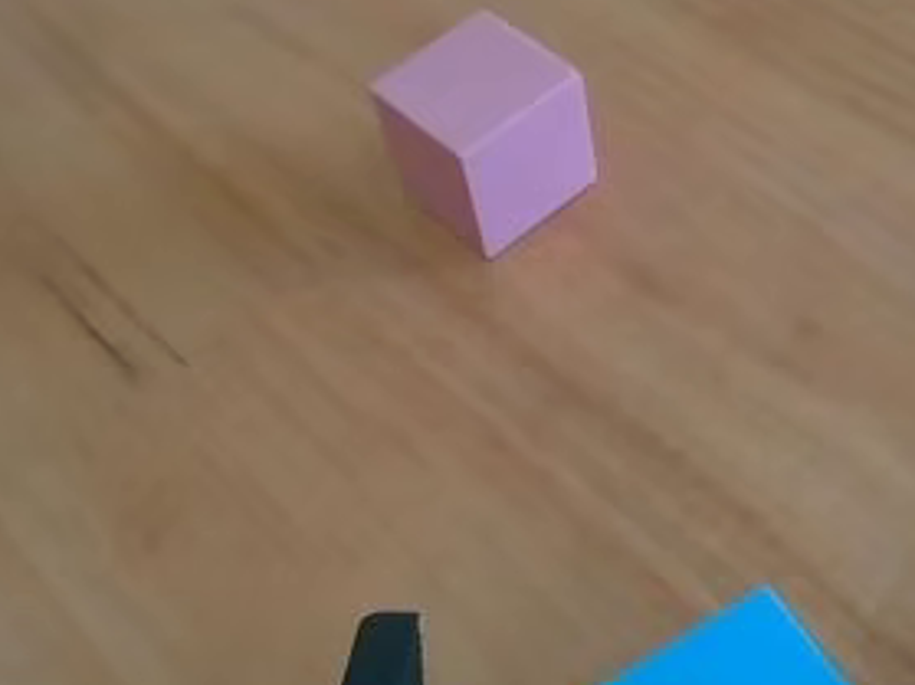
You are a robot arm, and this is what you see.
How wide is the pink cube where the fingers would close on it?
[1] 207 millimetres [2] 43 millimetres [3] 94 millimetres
[2] 43 millimetres
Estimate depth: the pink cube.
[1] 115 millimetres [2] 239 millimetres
[2] 239 millimetres
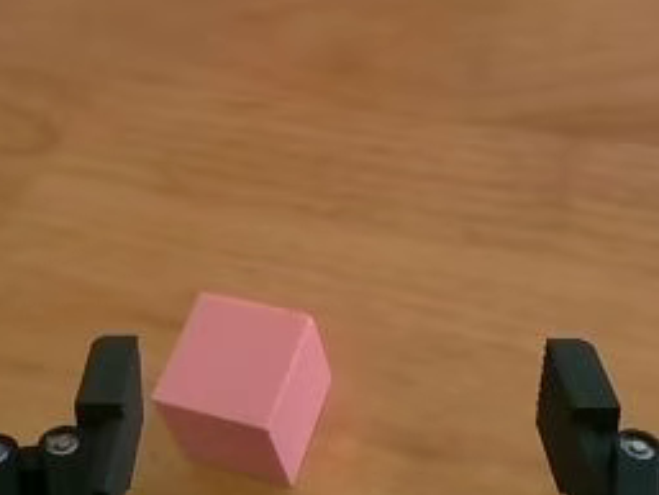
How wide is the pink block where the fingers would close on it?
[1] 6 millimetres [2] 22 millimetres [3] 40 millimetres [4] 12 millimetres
[3] 40 millimetres
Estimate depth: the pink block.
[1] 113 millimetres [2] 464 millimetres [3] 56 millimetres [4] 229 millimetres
[4] 229 millimetres
